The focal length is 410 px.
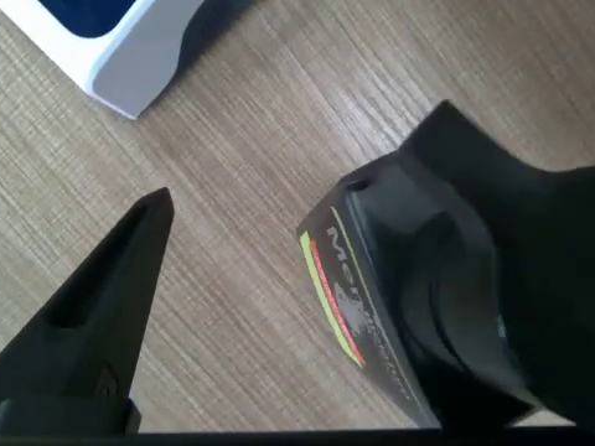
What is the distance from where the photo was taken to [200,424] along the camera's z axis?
0.19 m

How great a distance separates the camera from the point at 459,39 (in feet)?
0.56

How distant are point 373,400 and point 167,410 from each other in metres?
0.10

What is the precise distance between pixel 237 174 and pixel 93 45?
75 mm

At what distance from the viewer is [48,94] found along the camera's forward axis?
172mm

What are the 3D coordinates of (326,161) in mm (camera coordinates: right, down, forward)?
(13, -27, 176)

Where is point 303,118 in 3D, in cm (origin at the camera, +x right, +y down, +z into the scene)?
(0.2, -4.6, 17.4)

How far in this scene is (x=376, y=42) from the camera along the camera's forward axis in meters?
0.17

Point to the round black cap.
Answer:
[475,325]

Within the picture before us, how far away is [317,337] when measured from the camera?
0.18 metres

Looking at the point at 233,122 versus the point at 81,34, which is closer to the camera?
the point at 81,34

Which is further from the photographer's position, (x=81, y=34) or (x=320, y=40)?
(x=320, y=40)

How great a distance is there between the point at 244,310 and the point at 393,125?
0.346 feet

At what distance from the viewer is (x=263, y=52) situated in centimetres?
17.2

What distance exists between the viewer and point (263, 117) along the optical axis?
0.17 metres

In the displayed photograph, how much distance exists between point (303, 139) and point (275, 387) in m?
0.11

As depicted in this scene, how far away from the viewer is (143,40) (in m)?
0.13
